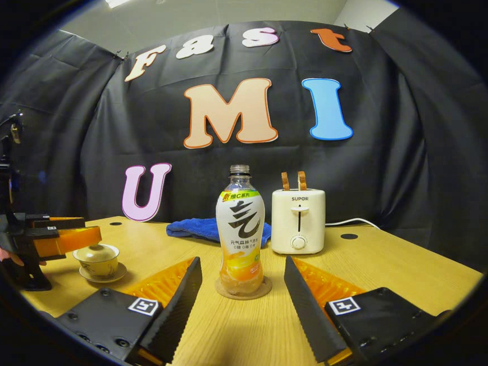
1. To get to the round coaster located at (x=266, y=286), what vertical direction in the photo does the blue cloth located at (x=196, y=228) need to move in?
A: down
B: up
A
2. Is the measured width of the bottle located at (x=238, y=205) below 0.027m?
A: Yes
B: No
B
3. With respect to the camera, is the bottle located at (x=238, y=205) moved farther or closer when it's brought to the blue cloth located at (x=196, y=228)?
A: farther
B: closer
A
4. In terms of distance from the camera, is the round coaster located at (x=266, y=286) closer or farther than the blue cloth located at (x=196, y=228)?
A: farther
B: closer
B
5. The round coaster located at (x=266, y=286) stays where it is. Does the bottle located at (x=238, y=205) need to move up or down in the image to get there?
A: down
B: up
A
